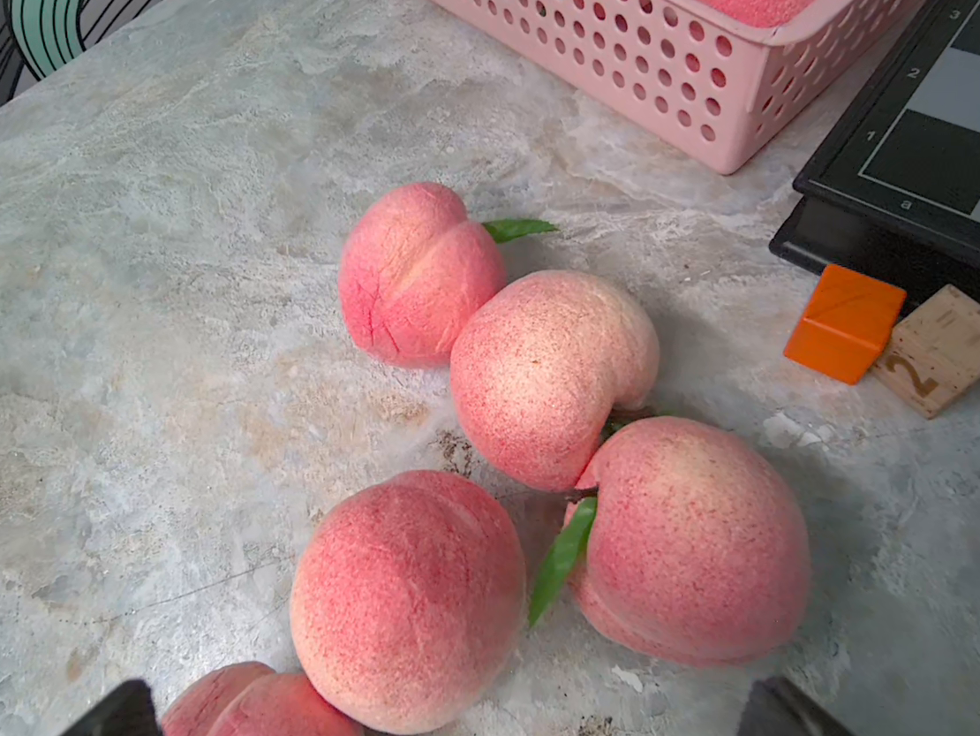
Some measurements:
Determine whether the peach at column 414, row 573 is wider than 3 centimeters.
a. Yes
b. No
Answer:
a
how far away is the peach at column 414, row 573 from the camera in this shot
a. 63 centimeters
b. 33 centimeters
c. 17 centimeters
Answer:
c
Need depth of the orange cube at column 843, row 330 from the camera.
a. 107 centimeters
b. 38 centimeters
c. 23 centimeters
d. 64 centimeters
Answer:
c
